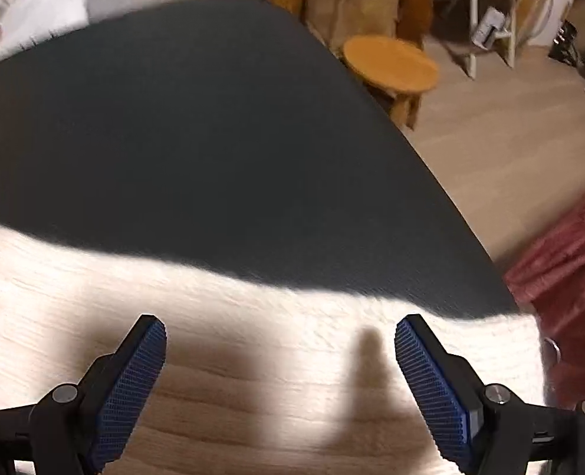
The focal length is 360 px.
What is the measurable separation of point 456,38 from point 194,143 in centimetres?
151.3

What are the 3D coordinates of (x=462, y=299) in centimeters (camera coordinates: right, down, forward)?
(8.3, 3.1, 16.1)

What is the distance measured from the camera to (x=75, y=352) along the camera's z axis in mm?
126

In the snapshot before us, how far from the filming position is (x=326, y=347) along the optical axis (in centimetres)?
13.7

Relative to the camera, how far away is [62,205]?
0.17 metres

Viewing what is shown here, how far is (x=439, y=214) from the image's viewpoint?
0.18 m

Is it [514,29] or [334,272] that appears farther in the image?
[514,29]

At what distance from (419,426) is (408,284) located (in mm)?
66

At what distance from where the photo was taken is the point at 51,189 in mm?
175

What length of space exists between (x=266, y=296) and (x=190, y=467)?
0.08 m

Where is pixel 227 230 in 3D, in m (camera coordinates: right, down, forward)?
(-0.031, -0.003, 0.171)

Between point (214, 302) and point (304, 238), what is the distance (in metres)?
0.05

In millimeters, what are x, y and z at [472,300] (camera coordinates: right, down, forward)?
(88, 31, 160)

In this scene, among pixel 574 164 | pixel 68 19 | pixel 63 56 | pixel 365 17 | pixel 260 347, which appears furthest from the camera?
pixel 574 164

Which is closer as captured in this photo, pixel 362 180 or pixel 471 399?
pixel 471 399

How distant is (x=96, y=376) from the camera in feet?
0.25

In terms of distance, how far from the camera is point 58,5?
0.46m

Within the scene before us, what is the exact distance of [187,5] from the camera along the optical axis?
0.30m

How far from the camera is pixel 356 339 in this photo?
0.14m

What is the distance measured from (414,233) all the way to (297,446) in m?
0.12

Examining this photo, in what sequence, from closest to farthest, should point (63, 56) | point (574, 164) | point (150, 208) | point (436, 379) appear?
1. point (436, 379)
2. point (150, 208)
3. point (63, 56)
4. point (574, 164)

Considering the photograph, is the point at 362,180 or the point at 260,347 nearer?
the point at 260,347

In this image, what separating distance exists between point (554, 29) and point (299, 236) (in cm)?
195.3
